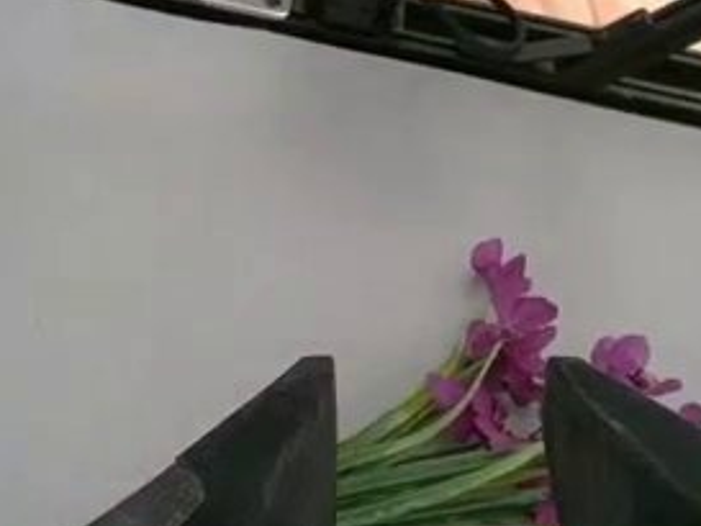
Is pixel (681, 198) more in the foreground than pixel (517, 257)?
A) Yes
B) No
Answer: B
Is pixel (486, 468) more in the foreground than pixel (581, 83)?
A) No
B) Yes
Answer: B
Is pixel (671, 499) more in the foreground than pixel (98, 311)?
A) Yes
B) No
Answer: A
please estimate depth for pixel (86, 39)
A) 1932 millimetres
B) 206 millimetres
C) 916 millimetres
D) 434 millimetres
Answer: D
